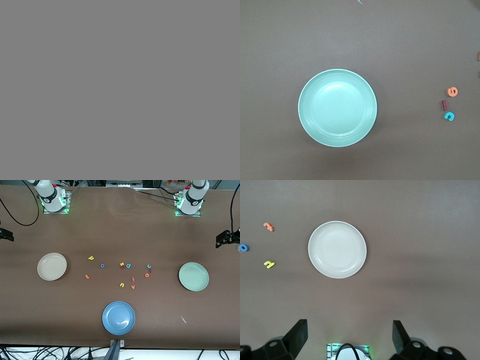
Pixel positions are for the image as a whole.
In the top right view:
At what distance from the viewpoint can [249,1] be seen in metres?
0.529

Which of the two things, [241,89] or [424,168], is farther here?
[424,168]

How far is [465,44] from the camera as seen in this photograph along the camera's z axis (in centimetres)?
56.9

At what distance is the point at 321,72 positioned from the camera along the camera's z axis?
522 mm

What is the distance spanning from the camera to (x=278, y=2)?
53.4 cm

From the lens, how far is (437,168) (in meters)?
0.578

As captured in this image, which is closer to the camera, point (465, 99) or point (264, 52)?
point (264, 52)

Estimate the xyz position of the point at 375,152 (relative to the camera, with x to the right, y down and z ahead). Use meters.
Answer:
(0.043, 0.169, 0.565)

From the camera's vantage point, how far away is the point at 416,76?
56.4 centimetres

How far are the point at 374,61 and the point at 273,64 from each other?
26.1cm

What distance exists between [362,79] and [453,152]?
0.325 m

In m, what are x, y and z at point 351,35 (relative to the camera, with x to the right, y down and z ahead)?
(-0.023, -0.136, 0.549)

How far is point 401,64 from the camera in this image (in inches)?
22.05

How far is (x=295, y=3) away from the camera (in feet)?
1.761

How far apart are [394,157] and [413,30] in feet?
1.108

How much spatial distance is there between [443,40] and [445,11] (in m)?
0.073
